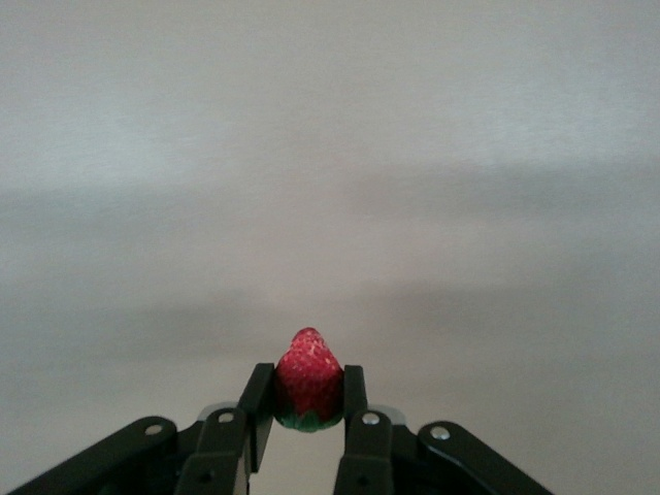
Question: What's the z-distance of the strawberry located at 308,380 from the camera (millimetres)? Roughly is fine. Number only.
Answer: 143

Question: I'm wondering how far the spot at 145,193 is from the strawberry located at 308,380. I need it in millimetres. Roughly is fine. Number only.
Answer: 174

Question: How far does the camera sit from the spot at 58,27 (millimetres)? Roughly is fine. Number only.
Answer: 230

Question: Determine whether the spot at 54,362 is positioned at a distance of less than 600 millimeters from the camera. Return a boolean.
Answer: True

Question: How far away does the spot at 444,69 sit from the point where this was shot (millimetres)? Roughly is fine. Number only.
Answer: 240

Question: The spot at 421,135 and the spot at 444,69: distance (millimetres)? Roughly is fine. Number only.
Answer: 41

